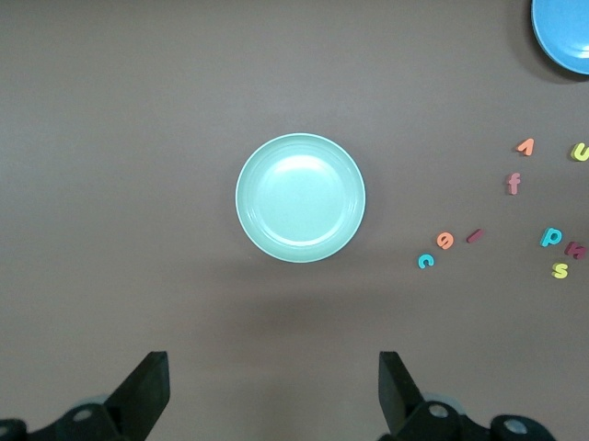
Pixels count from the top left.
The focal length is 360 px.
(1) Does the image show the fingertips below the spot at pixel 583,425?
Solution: no
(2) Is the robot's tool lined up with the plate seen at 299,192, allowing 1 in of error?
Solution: no
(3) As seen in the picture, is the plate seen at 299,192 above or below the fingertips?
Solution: above
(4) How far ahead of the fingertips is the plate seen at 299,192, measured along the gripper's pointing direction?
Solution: roughly 15.8 in
